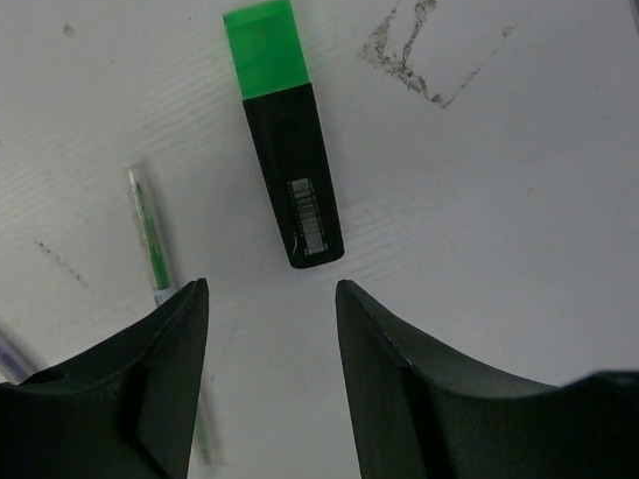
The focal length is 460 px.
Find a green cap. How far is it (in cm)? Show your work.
Location: (261, 30)
Endpoints: (255, 5), (276, 91)
Apparent span = sqrt((276 - 255)^2 + (91 - 5)^2) = 89 px
Real span: about 3.2 cm
Distance = focal length * real span / apparent span = 460 * 3.2 / 89 = 16.5 cm
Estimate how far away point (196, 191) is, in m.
0.195
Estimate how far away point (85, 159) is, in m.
0.190
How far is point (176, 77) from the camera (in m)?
0.184
